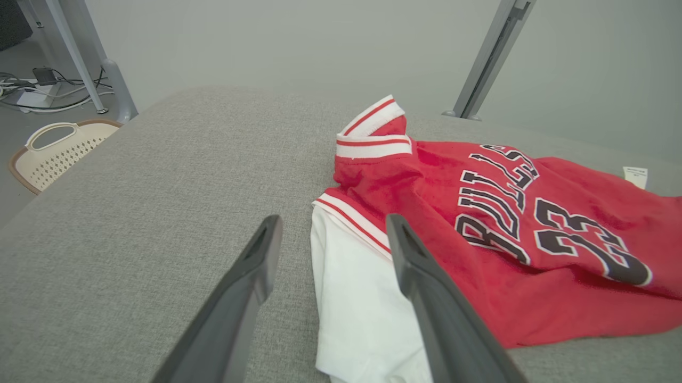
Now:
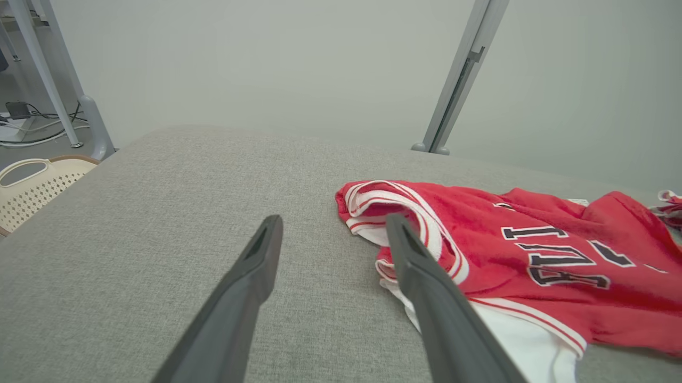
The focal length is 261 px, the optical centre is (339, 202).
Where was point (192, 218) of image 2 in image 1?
[220, 177]
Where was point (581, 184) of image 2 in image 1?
[628, 157]
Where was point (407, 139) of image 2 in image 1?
[439, 103]
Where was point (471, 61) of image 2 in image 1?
[513, 20]
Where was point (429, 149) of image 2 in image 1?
[461, 115]
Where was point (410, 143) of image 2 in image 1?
[441, 110]
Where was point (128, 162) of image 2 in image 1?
[154, 121]
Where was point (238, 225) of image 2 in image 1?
[267, 185]
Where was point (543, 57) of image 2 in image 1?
[594, 15]
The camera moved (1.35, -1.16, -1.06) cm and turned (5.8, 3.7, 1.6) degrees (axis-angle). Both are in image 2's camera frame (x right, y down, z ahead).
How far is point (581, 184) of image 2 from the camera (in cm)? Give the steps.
In image 1: (628, 157)
Lens distortion: too large to triangulate
Depth: about 43.9 cm
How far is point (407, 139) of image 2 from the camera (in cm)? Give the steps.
In image 1: (439, 103)
Lens distortion: small
With the camera's turn undone = (439, 103) rotated by (-5.8, -3.7, -1.6) degrees = (415, 132)
Parallax in x = 415 - 407 = 8 px, too small to triangulate
Depth: about 75.6 cm
